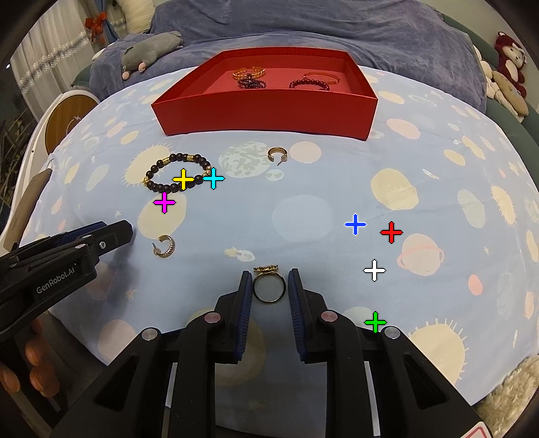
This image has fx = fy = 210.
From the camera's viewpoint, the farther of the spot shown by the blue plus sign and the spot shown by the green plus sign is the spot shown by the blue plus sign.
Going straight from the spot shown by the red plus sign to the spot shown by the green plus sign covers 7 cm.
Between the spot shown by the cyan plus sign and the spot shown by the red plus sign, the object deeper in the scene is the spot shown by the cyan plus sign.
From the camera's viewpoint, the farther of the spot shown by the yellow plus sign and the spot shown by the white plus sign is the spot shown by the yellow plus sign.
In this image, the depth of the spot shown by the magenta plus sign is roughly 17 cm.
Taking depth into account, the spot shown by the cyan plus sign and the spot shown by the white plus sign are 15 cm apart.
